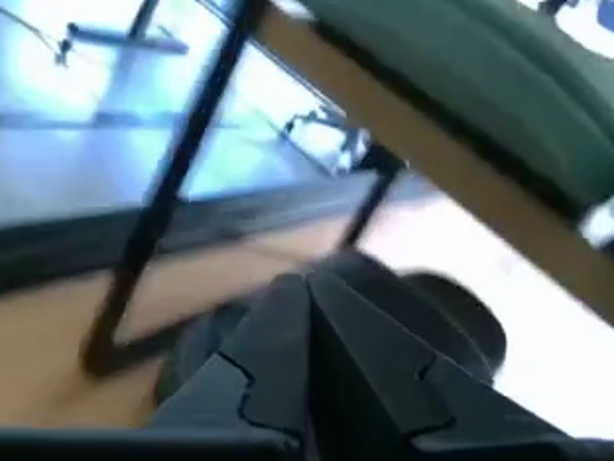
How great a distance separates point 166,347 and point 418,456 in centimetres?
23.1

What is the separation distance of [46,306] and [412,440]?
225mm

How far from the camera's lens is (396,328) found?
3.33 inches

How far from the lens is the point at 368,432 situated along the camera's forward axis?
0.213 ft

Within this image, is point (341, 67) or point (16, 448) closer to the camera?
point (16, 448)

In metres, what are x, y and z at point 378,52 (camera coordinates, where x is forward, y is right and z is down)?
(0.135, 0.015, -0.038)

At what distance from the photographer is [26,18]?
2422 mm

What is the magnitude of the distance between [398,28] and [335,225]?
1.105 ft

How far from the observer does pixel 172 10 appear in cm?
312.9

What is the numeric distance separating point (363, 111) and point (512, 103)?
0.123 ft

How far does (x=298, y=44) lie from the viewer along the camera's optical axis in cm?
15.3

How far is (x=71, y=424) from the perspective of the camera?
8.50 inches

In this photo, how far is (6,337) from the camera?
0.742ft

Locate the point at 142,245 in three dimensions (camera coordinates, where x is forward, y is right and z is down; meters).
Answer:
(0.214, -0.057, 0.005)

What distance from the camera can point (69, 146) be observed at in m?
1.915

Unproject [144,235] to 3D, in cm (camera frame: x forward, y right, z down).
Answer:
(21.2, -5.6, 0.2)

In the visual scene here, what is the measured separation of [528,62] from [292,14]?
58mm

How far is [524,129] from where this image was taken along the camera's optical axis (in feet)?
0.409

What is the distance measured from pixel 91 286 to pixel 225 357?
21.9cm
